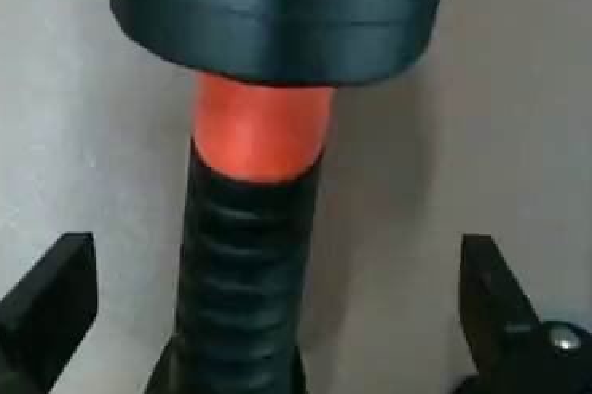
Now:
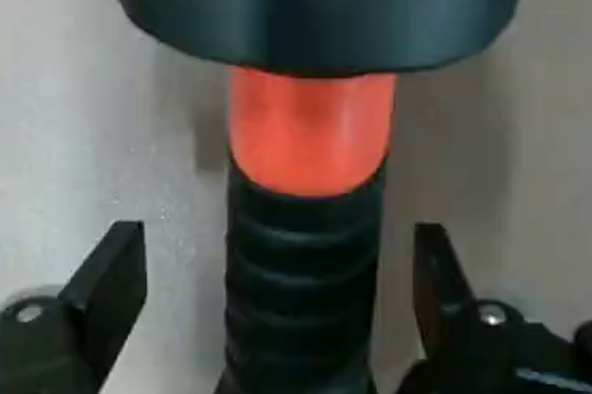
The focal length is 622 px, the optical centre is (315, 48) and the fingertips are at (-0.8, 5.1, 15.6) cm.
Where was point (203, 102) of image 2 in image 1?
[166, 101]
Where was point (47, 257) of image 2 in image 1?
[9, 235]
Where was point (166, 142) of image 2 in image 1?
[130, 135]
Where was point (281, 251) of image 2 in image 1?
[233, 227]
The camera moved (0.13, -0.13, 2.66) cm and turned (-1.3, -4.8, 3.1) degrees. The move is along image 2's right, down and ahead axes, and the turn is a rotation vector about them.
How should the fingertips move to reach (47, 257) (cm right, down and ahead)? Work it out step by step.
Match in image 1: (9, 235)
Lens distortion: small
With the camera's turn undone = (9, 235) rotated by (1.3, 4.8, -3.1) degrees = (83, 228)
Shift in x = 83 - 47 = 36 px
Pixels from centre = 83 - 315 = -232 px
Depth = (focal length * move right - pixels from centre * move ahead) / shift = (622 * 0.13 - (-232) * 2.66) / 36 = (80.86 - (-617.12)) / 36 = 697.98 / 36 = 19.4 cm
Right of the camera ~ -8.5 cm
Down from the camera ~ 6.6 cm
Offset = (right, down, depth) - fingertips = (-8.5, 6.6, 19.4) - (-0.8, 5.1, 15.6) = (-7.7, 1.5, 3.8) cm
Between the fingers? no
